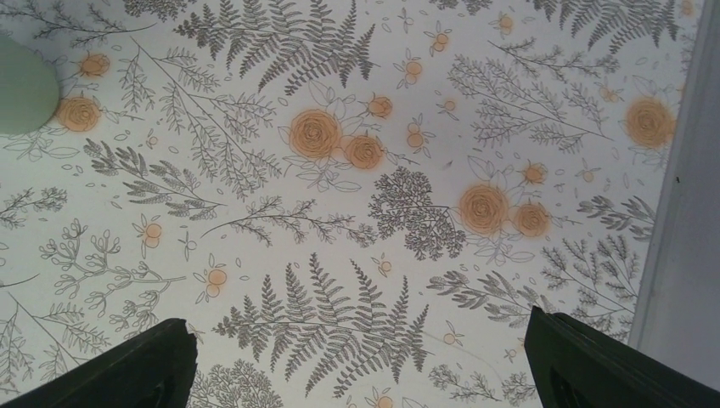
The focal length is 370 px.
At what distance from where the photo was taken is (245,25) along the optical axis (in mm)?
290

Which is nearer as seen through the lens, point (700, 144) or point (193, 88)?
point (193, 88)

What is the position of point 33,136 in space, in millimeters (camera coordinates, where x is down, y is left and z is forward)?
(-52, 240, 264)

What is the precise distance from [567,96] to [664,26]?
0.401ft

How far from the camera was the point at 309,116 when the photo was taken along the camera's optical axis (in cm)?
28.7

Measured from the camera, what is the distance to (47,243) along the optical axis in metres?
0.257

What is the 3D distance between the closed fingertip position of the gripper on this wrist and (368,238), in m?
0.186

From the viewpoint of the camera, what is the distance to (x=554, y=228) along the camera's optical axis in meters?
0.297

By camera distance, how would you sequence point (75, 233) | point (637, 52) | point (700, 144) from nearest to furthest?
point (75, 233) → point (637, 52) → point (700, 144)

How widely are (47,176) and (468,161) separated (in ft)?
1.039

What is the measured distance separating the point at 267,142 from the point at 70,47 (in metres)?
0.165

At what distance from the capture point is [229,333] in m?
0.263

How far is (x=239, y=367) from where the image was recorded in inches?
10.27

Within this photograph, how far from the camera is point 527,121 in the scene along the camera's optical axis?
1.004 ft

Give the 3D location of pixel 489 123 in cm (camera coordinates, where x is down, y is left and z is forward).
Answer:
(-6.9, -10.6, 30.2)

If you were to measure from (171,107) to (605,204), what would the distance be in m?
0.359

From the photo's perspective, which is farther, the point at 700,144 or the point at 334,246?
the point at 700,144

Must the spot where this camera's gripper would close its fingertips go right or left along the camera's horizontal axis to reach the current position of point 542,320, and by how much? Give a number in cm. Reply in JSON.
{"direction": "right", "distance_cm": 4.4}

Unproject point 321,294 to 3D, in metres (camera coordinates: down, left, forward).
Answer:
(0.065, 0.030, 0.273)

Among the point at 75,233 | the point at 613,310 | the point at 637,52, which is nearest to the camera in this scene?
the point at 75,233

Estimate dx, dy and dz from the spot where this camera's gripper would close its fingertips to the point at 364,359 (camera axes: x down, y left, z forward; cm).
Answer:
(8.0, 0.0, 17.5)

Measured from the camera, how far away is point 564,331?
0.272 ft

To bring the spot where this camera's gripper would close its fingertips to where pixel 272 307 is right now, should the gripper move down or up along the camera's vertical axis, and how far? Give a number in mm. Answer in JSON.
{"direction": "down", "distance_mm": 40}

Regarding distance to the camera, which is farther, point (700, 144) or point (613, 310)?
point (700, 144)

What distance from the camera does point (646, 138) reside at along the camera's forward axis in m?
0.316

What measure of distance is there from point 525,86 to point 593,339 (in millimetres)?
283

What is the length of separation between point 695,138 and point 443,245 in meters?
0.284
